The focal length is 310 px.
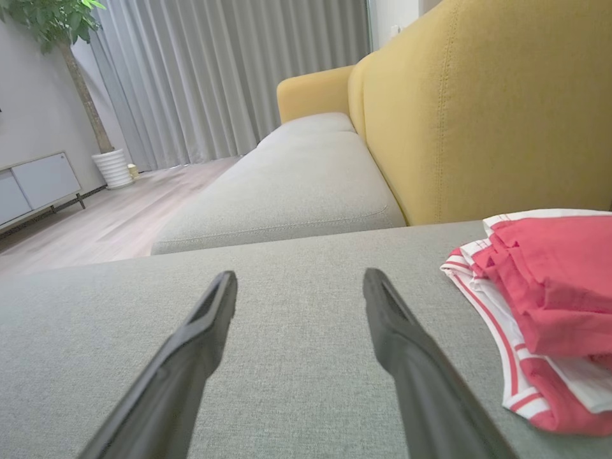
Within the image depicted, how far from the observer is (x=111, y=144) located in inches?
138.96

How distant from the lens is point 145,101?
12.264ft

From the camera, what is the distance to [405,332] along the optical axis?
0.079m

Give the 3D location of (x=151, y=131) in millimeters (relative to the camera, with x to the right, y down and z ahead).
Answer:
(-1892, -1203, 3870)

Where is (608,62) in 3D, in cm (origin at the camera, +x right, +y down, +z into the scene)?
(40.9, -22.7, 43.3)

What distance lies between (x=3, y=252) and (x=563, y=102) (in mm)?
2837

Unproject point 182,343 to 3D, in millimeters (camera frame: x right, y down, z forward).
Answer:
(-30, 28, 74)

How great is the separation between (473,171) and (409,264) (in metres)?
0.265

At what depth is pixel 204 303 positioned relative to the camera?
0.090m

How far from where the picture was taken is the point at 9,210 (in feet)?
6.694

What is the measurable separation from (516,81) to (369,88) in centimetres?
82.5

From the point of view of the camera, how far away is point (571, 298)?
0.528 ft

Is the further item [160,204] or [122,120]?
[122,120]

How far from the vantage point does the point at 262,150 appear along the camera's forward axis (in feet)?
4.486

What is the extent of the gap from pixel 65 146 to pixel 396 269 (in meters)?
3.602

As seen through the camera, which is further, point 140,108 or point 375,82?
point 140,108

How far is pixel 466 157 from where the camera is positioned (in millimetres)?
502

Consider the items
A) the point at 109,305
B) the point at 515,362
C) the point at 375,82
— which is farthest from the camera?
the point at 375,82

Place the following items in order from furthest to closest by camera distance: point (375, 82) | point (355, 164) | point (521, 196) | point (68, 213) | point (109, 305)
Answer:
point (68, 213), point (375, 82), point (355, 164), point (521, 196), point (109, 305)

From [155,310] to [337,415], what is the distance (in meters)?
0.228

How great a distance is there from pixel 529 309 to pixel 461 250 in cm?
11.7

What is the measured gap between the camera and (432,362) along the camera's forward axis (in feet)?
0.228

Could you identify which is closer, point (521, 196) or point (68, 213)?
point (521, 196)
